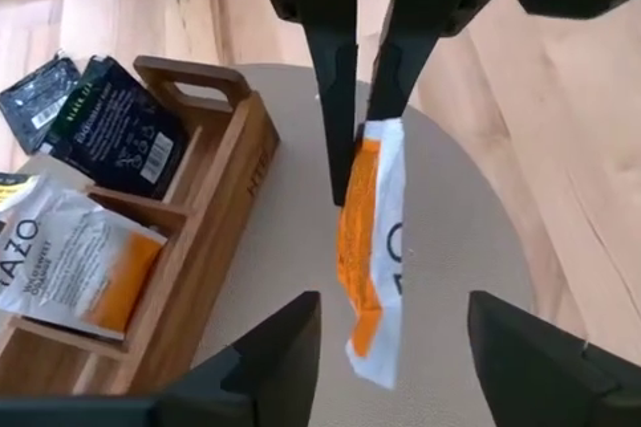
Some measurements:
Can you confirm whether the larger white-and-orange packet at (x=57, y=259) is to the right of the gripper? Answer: no
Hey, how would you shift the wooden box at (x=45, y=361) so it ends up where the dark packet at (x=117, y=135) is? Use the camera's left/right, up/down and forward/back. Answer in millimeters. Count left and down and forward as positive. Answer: (-33, -123, 11)
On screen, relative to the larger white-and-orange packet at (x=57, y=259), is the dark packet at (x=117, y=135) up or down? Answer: up
